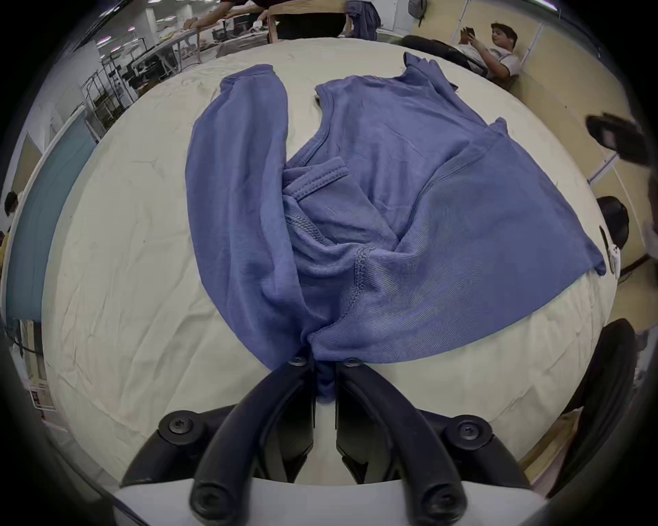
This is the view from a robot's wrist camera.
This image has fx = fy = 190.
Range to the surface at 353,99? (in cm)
The camera is 16.7 cm from the surface at 353,99.

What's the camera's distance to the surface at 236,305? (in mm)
Approximately 132 mm.

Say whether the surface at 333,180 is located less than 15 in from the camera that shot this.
Yep.

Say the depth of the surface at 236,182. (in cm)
Approximately 15.7 cm.

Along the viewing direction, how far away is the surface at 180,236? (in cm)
Somewhere near 11.1 cm.

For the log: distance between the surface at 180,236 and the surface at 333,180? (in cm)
I'd say 12.9 cm.

